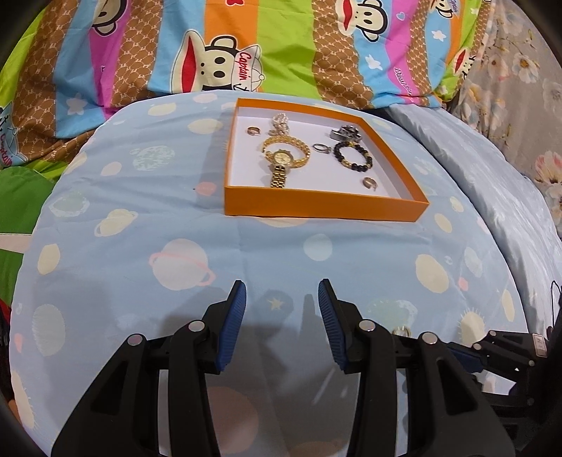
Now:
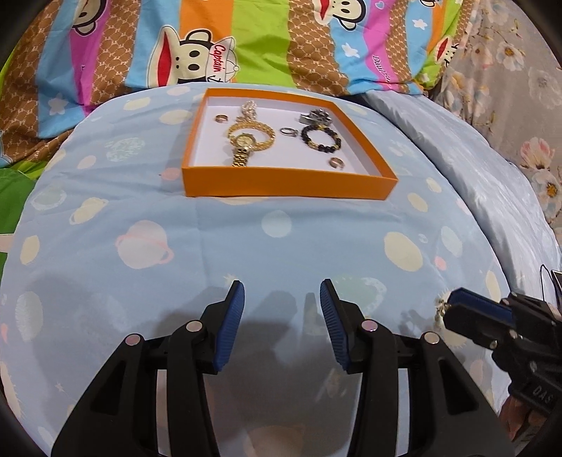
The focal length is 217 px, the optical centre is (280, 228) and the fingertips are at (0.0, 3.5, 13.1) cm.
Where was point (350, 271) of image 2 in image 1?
[385, 294]
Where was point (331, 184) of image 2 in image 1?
[368, 207]
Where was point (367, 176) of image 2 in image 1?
[401, 200]
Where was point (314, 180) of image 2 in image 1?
[353, 203]
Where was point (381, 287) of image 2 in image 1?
[413, 309]
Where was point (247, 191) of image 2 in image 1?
[287, 212]
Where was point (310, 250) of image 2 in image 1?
[349, 274]
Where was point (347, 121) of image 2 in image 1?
[376, 137]
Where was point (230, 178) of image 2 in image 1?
[272, 198]
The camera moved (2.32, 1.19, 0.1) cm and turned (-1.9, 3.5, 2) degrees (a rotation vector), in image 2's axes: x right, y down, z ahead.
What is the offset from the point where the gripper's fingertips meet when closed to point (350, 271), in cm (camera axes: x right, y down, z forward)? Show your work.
Same point in image 1: (385, 294)
Lens distortion: too large to triangulate
Estimated depth ≈ 16.0 cm
Right of the camera ≈ 5.4 cm
Down from the camera ≈ 3.4 cm
From the fingertips = (right, down, depth) − fingertips = (5.4, 3.4, 16.0) − (0.0, 3.5, 13.1) = (5.4, -0.1, 2.9) cm
Between the fingers? no
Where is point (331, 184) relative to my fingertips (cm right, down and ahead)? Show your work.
Same point in image 1: (368, 207)
Lens distortion: too large to triangulate
Estimated depth ≈ 18.8 cm
Right of the camera ≈ 4.5 cm
Down from the camera ≈ -4.0 cm
From the fingertips = (right, down, depth) − fingertips = (4.5, -4.0, 18.8) − (0.0, 3.5, 13.1) = (4.5, -7.5, 5.7) cm
Between the fingers? no
